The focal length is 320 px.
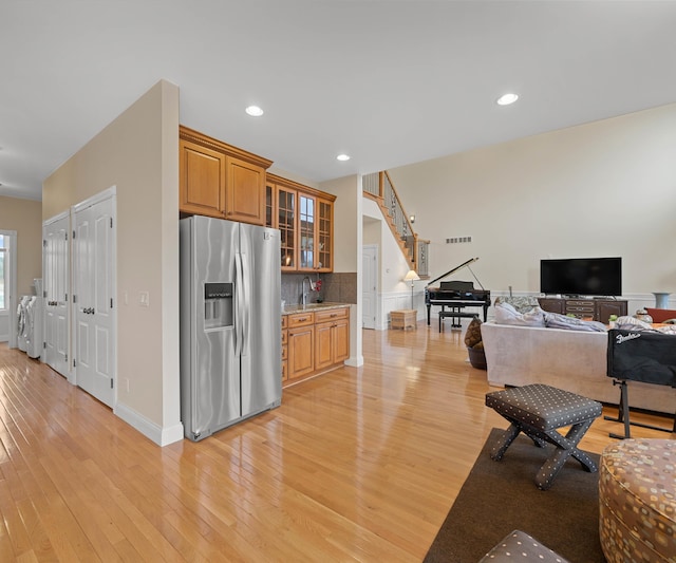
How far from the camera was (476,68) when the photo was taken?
7.51ft

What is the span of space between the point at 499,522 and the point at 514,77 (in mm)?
2915

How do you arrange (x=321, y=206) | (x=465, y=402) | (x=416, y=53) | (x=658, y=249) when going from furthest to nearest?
(x=658, y=249) > (x=321, y=206) > (x=465, y=402) > (x=416, y=53)

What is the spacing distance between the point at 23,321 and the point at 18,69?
16.3ft

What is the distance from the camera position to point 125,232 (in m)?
2.92

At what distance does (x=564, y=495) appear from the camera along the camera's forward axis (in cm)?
193

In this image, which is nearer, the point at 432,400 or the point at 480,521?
the point at 480,521

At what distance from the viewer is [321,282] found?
5.13 meters

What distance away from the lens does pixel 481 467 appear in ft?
7.27

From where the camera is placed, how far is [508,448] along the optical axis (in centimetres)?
245

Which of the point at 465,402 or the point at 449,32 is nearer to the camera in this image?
the point at 449,32

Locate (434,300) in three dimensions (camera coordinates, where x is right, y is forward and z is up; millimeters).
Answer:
(2411, 8047, -474)

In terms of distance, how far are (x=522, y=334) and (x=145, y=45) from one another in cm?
421

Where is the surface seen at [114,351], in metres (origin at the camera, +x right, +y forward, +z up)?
(-2.15, 3.11, -0.67)

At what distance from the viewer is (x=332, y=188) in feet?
16.6

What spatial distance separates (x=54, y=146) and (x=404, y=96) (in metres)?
3.94

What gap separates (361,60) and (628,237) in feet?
26.4

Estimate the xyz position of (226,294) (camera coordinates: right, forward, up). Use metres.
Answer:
(-0.99, 2.86, -0.11)

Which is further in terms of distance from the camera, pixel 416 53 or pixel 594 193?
pixel 594 193

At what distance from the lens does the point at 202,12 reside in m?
1.81

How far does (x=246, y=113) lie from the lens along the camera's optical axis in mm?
2936

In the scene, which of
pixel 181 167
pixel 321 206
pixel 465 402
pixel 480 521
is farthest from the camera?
pixel 321 206

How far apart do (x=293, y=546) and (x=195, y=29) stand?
2.89 metres
